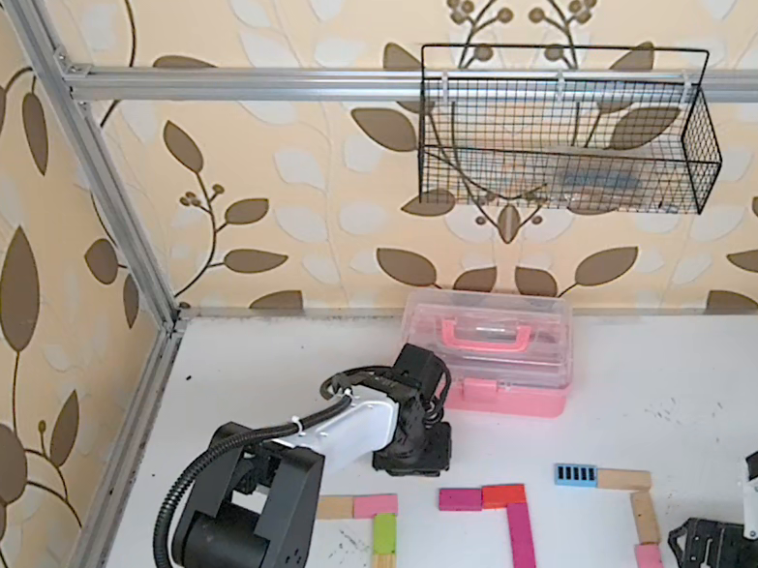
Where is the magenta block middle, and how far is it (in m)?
(521, 530), 0.971 m
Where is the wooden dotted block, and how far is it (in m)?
(648, 516), 0.981 m
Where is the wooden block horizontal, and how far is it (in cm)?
(637, 479), 101.5 cm
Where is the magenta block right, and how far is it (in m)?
(524, 565), 0.929 m
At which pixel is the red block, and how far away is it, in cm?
(493, 495), 99.1 cm
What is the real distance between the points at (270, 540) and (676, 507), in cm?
63.6
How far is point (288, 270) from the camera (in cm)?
119.7
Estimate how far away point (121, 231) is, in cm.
111.7
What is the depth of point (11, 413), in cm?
86.5
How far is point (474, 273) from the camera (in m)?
1.191
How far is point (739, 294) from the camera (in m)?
1.241
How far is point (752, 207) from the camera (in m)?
1.099
